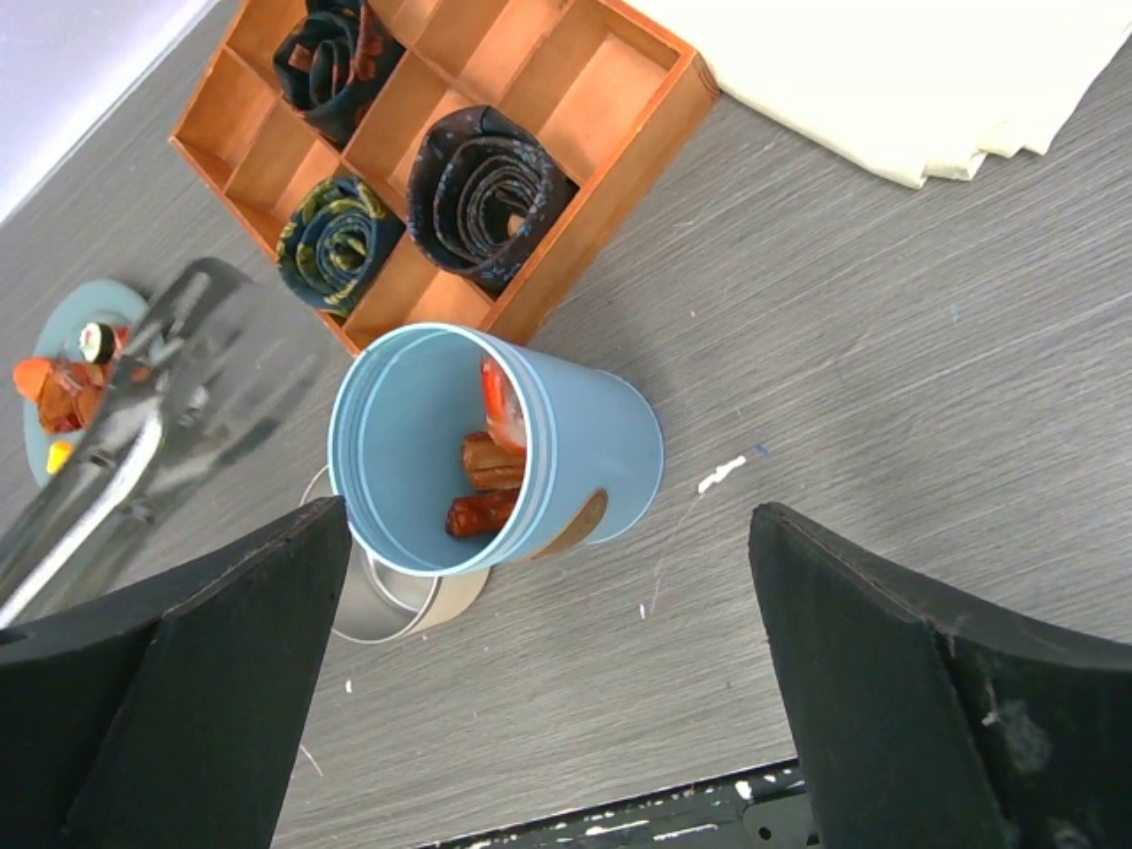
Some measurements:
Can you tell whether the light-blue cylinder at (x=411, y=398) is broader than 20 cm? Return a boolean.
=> False
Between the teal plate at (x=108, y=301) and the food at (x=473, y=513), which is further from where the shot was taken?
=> The teal plate
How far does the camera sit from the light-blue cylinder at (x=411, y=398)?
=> 13.2 in
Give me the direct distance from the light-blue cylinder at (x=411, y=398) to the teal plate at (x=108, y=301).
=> 17.8 in
